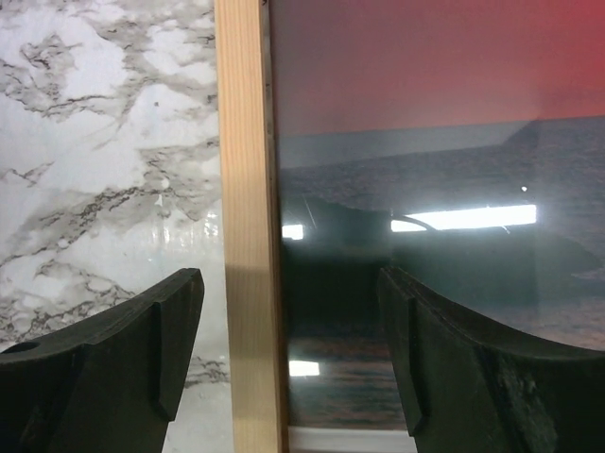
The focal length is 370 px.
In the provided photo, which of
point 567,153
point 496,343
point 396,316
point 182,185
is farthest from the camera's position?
point 182,185

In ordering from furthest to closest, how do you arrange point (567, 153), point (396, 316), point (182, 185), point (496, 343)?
point (182, 185)
point (567, 153)
point (396, 316)
point (496, 343)

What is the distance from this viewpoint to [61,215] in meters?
0.195

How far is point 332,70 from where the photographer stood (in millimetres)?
171

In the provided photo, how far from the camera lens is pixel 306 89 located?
0.173 meters

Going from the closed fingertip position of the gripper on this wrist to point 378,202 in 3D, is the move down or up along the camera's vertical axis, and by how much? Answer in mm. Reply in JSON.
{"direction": "up", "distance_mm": 31}

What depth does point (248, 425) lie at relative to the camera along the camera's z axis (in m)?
0.168

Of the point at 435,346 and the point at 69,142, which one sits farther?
the point at 69,142

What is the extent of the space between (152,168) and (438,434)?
168 mm

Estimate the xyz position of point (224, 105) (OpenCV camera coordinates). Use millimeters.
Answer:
(-35, -54, 162)

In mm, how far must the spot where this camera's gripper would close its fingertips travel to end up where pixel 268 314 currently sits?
26

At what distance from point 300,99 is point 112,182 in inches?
4.15

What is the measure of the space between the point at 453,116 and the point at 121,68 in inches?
6.49

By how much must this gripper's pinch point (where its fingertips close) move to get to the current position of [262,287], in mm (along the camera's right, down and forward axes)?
(-13, 6, 16)

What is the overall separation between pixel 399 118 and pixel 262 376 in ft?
0.431

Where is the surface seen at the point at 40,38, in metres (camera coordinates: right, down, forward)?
(-0.141, -0.101, 0.195)

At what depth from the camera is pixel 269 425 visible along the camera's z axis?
166 mm

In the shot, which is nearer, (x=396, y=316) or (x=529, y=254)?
(x=396, y=316)

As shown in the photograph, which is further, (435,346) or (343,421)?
(343,421)

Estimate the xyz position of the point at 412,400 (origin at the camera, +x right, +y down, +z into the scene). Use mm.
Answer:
(31, 50, 107)

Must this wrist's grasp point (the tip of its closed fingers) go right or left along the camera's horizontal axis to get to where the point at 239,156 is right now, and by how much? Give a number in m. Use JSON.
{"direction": "left", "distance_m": 0.022}

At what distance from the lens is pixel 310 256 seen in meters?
0.173

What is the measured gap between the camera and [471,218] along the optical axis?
162mm

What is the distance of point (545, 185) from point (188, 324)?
15.6 centimetres

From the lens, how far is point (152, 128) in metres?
0.187

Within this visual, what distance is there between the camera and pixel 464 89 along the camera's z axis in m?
0.162

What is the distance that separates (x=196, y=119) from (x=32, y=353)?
0.455 ft
